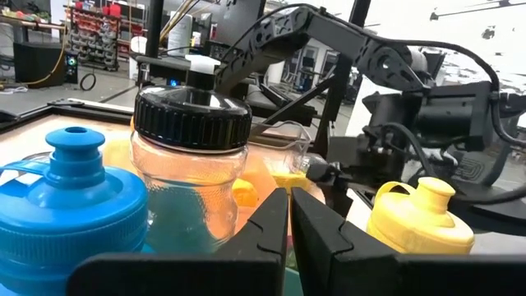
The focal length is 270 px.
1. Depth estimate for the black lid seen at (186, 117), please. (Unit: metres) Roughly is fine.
The black lid seen at (186, 117) sits about 0.13 m away.
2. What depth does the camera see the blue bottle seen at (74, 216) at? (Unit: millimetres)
Looks like 85 mm.
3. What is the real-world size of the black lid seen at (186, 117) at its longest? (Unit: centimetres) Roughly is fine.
Approximately 6 cm.
